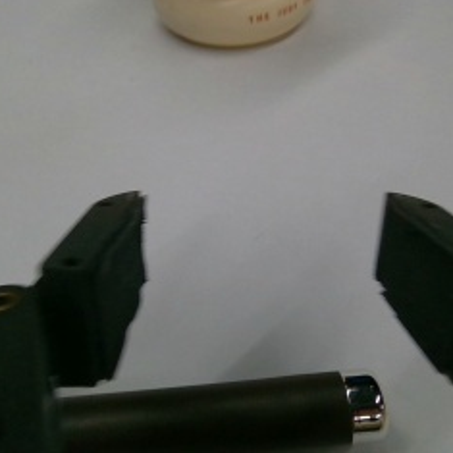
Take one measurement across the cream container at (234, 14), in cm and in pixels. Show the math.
True span ≈ 8.7 cm
Edges: (160, 19), (305, 19)
Span in the image = 305 - 160 = 145 px
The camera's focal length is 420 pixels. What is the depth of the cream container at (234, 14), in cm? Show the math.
Depth = focal length · true span / span in the image = 420 · 8.7 / 145 = 25.2 cm
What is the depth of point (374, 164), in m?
0.193
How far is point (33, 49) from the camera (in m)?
0.264
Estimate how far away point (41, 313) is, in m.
0.071
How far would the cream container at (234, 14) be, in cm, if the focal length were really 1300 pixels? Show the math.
Depth = focal length · true span / span in the image = 1300 · 8.7 / 145 = 78.0 cm
